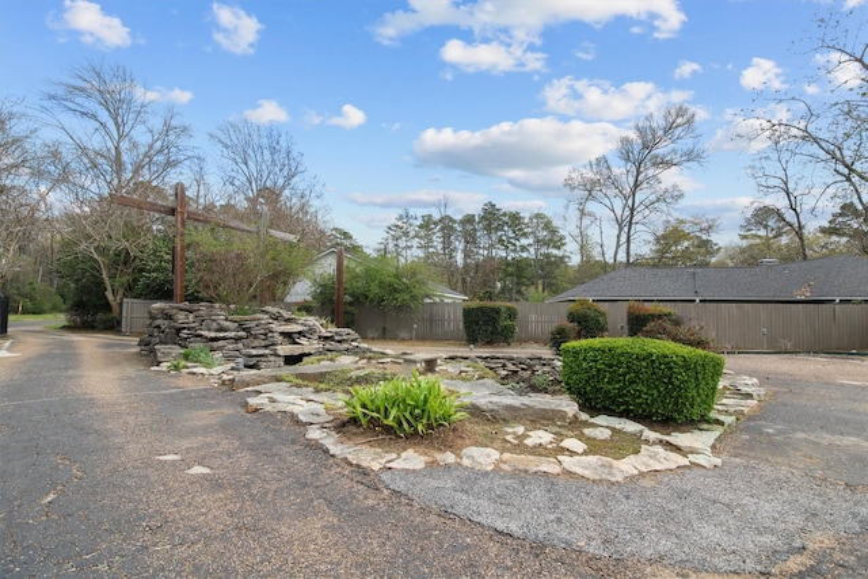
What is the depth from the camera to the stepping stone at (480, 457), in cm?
357.2
